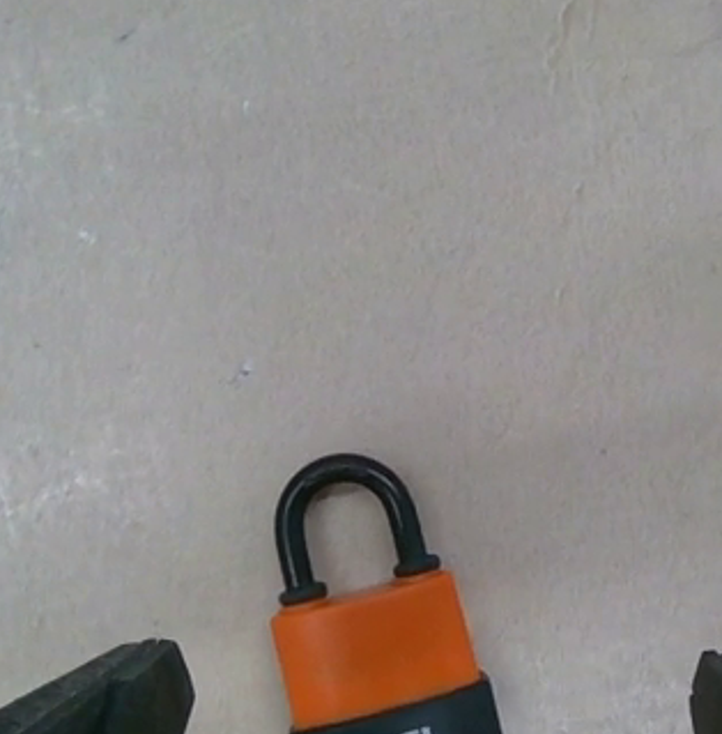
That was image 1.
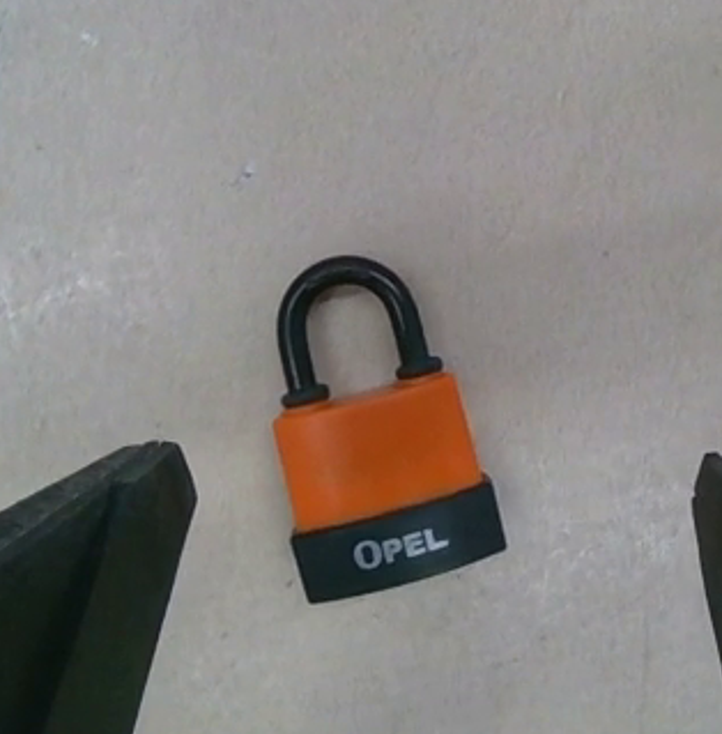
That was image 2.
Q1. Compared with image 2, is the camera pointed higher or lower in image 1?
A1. Higher

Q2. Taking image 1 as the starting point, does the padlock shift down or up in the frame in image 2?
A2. Up

